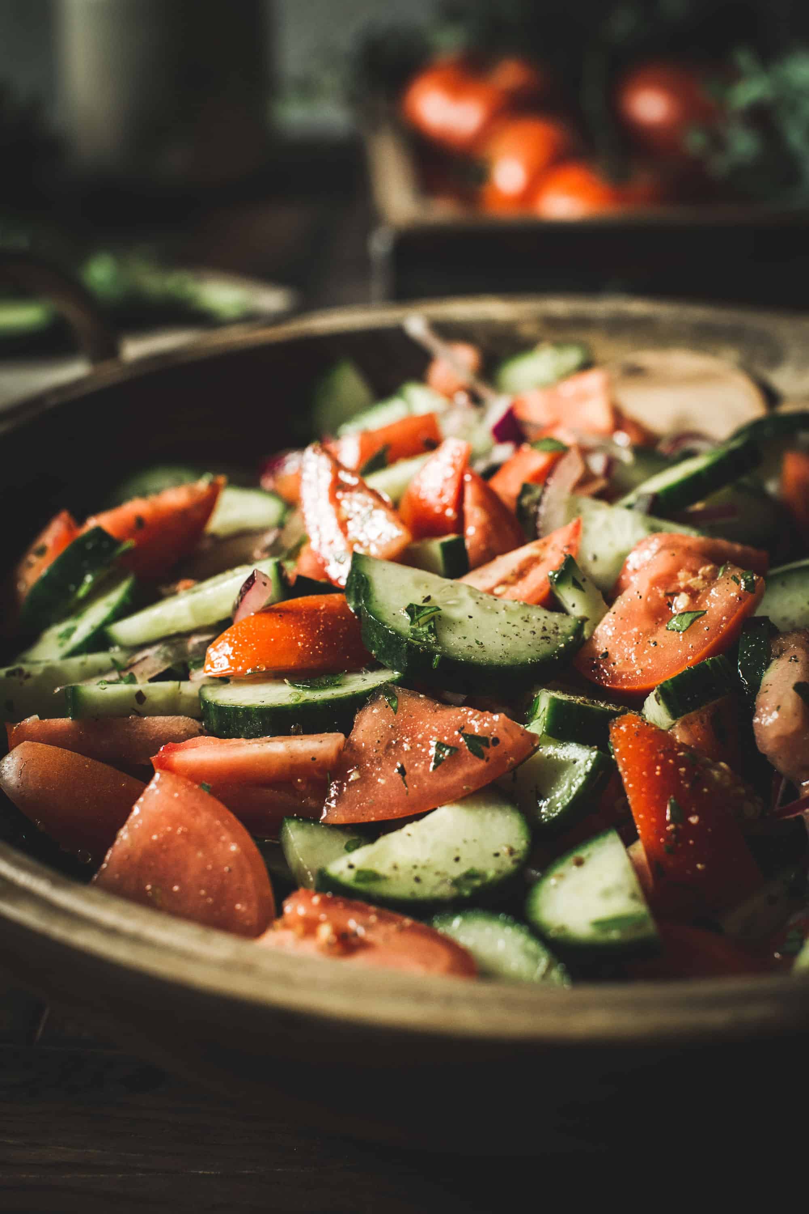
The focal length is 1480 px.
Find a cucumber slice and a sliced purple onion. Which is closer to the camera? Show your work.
Cucumber slice: pixel (452, 628), depth ≈ 29.4 cm
Sliced purple onion: pixel (558, 492), depth ≈ 33.9 cm
Compare the depths: 29.4 < 33.9
Answer: cucumber slice
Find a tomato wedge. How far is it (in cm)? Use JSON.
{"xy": [365, 936], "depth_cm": 24.9}
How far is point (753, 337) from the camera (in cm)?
42.5
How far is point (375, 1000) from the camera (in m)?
0.216
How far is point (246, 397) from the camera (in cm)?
43.3
